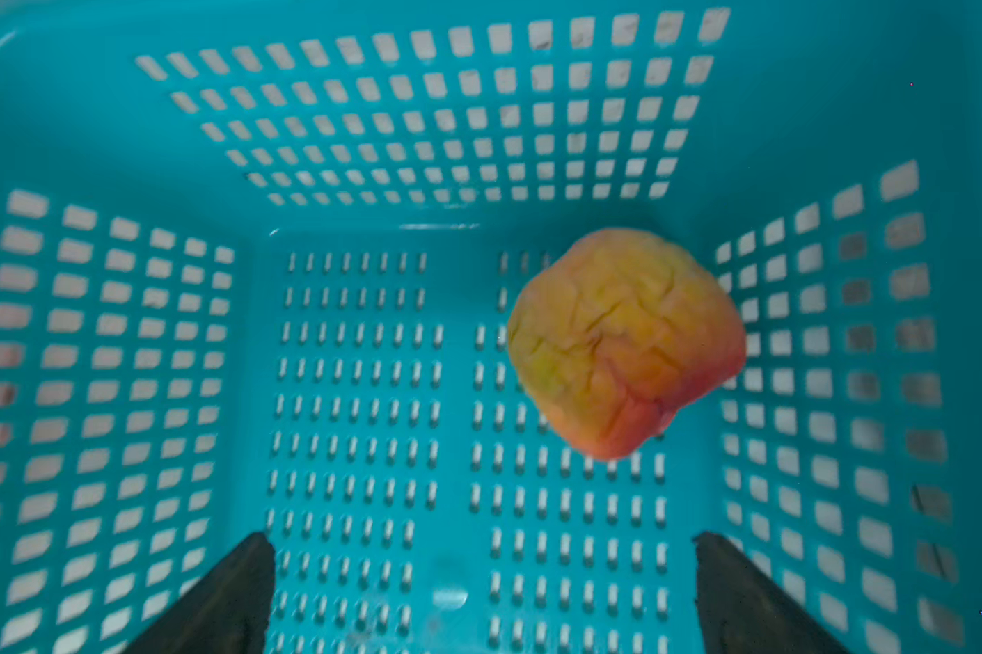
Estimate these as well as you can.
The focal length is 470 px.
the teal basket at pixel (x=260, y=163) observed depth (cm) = 18
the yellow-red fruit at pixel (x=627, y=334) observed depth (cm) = 13
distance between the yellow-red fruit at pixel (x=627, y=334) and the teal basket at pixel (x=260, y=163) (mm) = 147
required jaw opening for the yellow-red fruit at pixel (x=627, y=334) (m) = 0.06
